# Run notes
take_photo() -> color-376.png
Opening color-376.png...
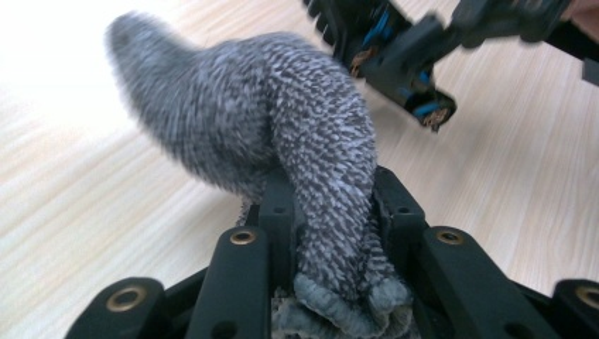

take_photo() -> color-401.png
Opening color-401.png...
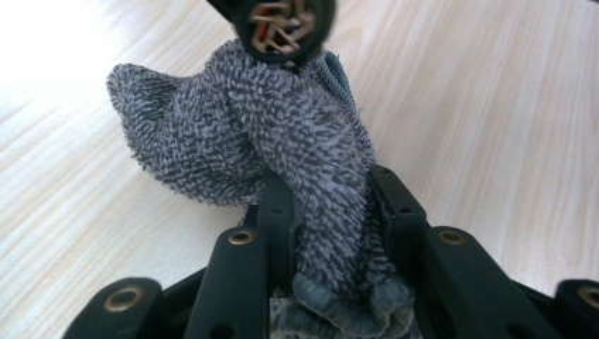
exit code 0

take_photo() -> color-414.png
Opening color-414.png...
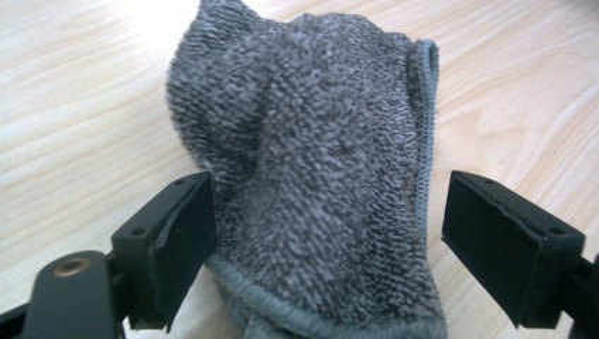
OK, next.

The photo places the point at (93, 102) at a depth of 14.3 cm.
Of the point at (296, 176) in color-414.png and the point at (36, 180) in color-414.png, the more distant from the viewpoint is the point at (36, 180) in color-414.png.
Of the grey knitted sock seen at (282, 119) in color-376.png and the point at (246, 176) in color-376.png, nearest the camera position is the grey knitted sock seen at (282, 119) in color-376.png.
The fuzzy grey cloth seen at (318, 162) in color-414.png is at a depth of 8.6 cm.
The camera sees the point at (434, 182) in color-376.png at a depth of 24.3 cm.
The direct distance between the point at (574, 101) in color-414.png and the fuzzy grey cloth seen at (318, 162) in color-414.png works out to 18.4 cm.
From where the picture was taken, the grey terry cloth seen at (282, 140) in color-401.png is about 8.2 cm away.
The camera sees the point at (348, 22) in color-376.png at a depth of 13.4 cm.
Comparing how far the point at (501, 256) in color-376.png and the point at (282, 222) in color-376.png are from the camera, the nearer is the point at (282, 222) in color-376.png.
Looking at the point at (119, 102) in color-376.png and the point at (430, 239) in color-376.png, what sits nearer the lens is the point at (430, 239) in color-376.png.
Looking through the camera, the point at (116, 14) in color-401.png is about 20.2 cm away.
